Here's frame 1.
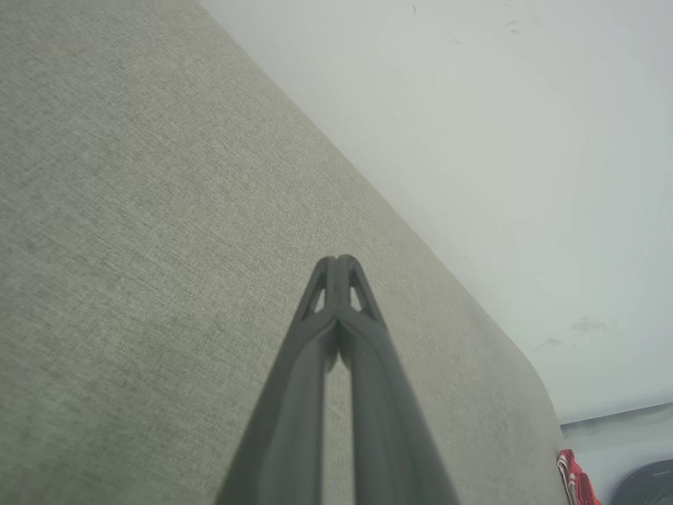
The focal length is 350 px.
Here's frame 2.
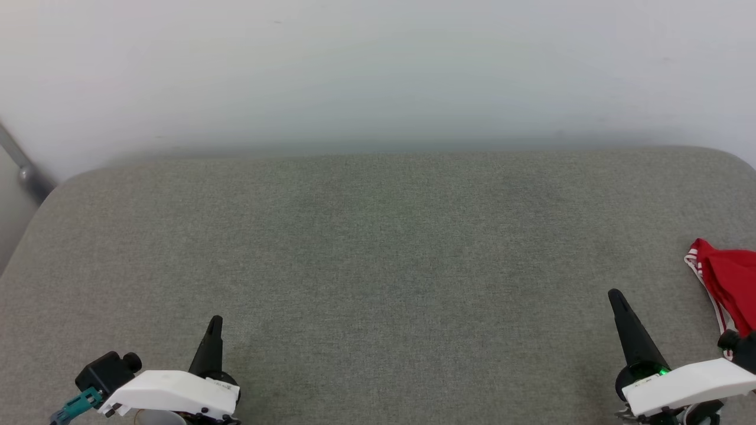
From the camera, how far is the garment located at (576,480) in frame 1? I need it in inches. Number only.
18.7

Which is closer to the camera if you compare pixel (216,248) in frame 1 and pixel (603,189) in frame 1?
pixel (216,248) in frame 1

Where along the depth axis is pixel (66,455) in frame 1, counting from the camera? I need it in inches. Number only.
5.1

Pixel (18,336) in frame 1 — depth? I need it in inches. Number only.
5.2

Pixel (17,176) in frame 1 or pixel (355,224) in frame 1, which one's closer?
pixel (17,176) in frame 1

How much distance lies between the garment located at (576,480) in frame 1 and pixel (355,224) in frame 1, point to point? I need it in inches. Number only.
19.8

